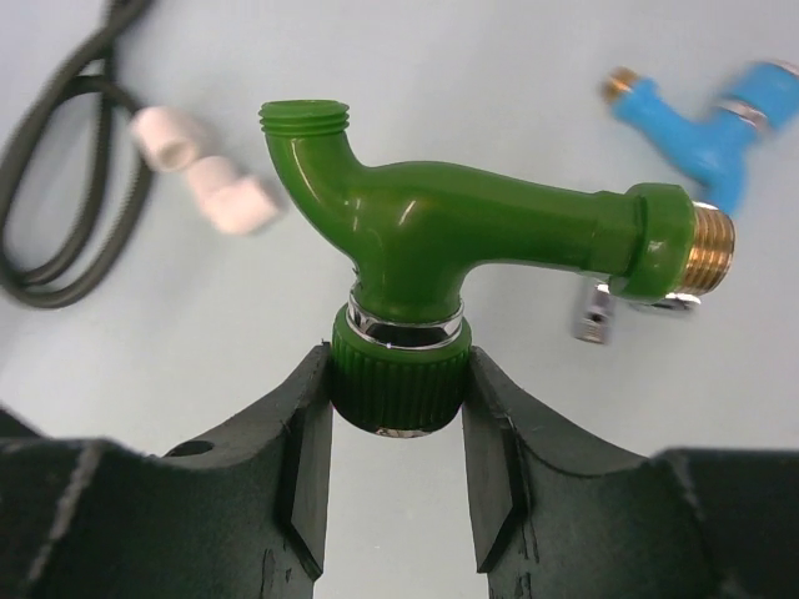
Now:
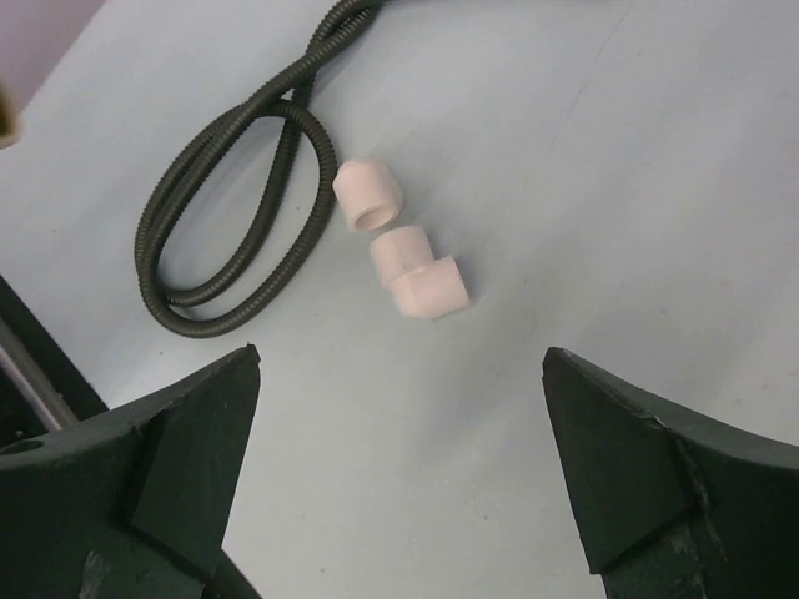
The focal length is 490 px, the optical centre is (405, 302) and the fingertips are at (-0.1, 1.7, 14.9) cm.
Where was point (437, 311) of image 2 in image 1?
[251, 223]
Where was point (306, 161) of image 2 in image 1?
[124, 130]
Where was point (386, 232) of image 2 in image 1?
[194, 166]
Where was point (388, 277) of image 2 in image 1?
[201, 203]
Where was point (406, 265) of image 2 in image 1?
[211, 188]
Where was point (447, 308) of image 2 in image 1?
[259, 219]
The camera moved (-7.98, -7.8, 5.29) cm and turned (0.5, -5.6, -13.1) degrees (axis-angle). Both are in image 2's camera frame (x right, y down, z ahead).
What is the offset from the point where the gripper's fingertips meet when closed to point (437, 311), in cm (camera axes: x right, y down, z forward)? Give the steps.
In image 1: (251, 223)
Lens distortion: small
With the camera's turn undone = (251, 223) rotated by (-0.5, 5.6, 13.1) degrees = (323, 202)
Parallax in x = 323 - 437 = -114 px
Pixels from centre = 323 - 405 = -82 px
Depth = (focal length * move right - pixels from centre * move ahead) / parallax = (490 * (-7.98) - (-82) * 5.29) / (-114) = (-3910.2 - (-433.78)) / (-114) = -3476.42 / (-114) = 30.5 cm
Right of the camera = (x - centre x) * depth / focal length = (437 - 405) * 30.5 / 490 = 2.0 cm
Down from the camera = (y - centre y) * depth / focal length = (311 - 302) * 30.5 / 490 = 0.6 cm
Offset = (right, down, depth) - fingertips = (2.0, 0.6, 30.5) - (-0.1, 1.7, 14.9) = (2.1, -1.1, 15.6) cm
Would closing now pinch that exact spot? no
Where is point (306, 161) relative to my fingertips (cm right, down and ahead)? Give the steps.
In image 1: (124, 130)
Lens distortion: small
With the camera's turn undone = (124, 130) rotated by (-0.5, 5.6, 13.1) degrees = (227, 91)
Parallax in x = 227 - 306 = -79 px
Pixels from centre = 227 - 405 = -178 px
Depth = (focal length * move right - pixels from centre * move ahead) / parallax = (490 * (-7.98) - (-178) * 5.29) / (-79) = (-3910.2 - (-941.62)) / (-79) = -2968.58 / (-79) = 37.6 cm
Right of the camera = (x - centre x) * depth / focal length = (306 - 405) * 37.6 / 490 = -7.6 cm
Down from the camera = (y - centre y) * depth / focal length = (161 - 302) * 37.6 / 490 = -10.8 cm
Offset = (right, down, depth) - fingertips = (-7.6, -10.8, 37.6) - (-0.1, 1.7, 14.9) = (-7.5, -12.5, 22.7) cm
Would closing now pinch that exact spot? no
